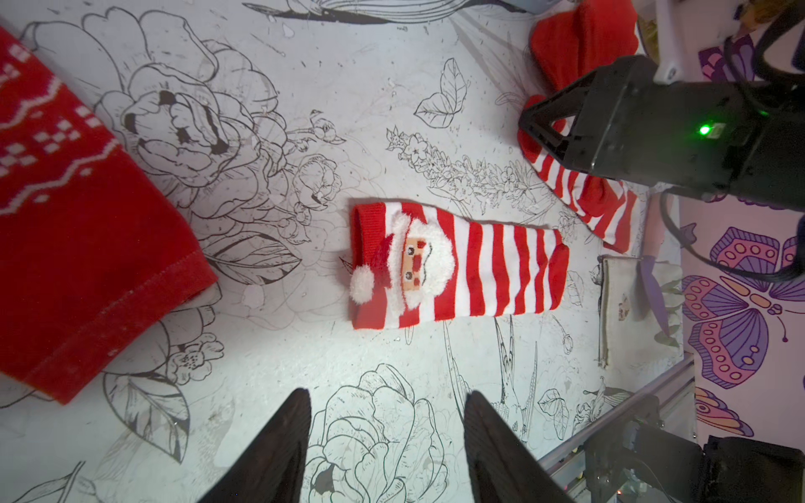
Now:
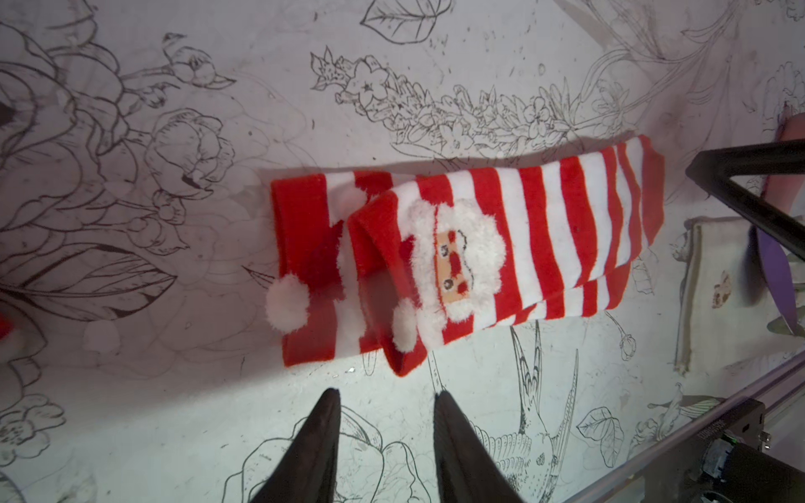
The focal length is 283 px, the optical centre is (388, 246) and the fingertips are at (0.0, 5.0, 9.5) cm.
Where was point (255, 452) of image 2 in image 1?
[334, 395]
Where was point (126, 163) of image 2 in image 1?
[282, 183]
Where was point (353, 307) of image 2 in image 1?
[396, 294]
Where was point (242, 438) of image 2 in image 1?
[328, 383]
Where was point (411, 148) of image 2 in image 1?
[438, 191]
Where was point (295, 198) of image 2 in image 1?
[369, 215]
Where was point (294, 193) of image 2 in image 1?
[369, 212]
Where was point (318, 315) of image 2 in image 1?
[377, 295]
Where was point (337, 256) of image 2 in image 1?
[388, 257]
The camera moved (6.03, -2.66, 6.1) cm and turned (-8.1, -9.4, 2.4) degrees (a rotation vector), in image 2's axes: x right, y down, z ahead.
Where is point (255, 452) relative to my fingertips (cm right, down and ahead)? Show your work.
Match in image 1: (334, 395)
Lens distortion: small
Corrected for the turn = (334, 395) rotated by (8.1, 9.4, -2.4) degrees = (388, 346)
Disparity in x = 388 − 255 = 133 px
Pixels from centre = 388 − 388 = 0 px
Depth = (focal length × move right − pixels from centre × move ahead) ÷ disparity = (283 × 6.03 − 0 × 6.1) ÷ 133 = (1706.49 − 0) ÷ 133 = 1706.49 ÷ 133 = 12.8 cm
Right of the camera ≈ -6.1 cm
Down from the camera ≈ 8.7 cm
Offset = (right, down, depth) − fingertips = (-6.1, 8.7, 12.8) − (0.0, 5.0, 9.5) = (-6.1, 3.7, 3.3) cm
Between the fingers? no
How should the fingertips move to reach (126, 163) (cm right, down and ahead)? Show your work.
Match in image 1: (282, 183)
Lens distortion: small
Corrected for the turn = (282, 183) rotated by (8.1, 9.4, -2.4) degrees = (326, 147)
Disparity in x = 326 − 126 = 200 px
Pixels from centre = 326 − 388 = -62 px
Depth = (focal length × move right − pixels from centre × move ahead) ÷ disparity = (283 × 6.03 − (-62) × 6.1) ÷ 200 = (1706.49 − (-378.2)) ÷ 200 = 2084.69 ÷ 200 = 10.4 cm
Right of the camera ≈ -9.7 cm
Down from the camera ≈ -2.9 cm
Offset = (right, down, depth) − fingertips = (-9.7, -2.9, 10.4) − (0.0, 5.0, 9.5) = (-9.7, -7.9, 0.9) cm
Between the fingers? no
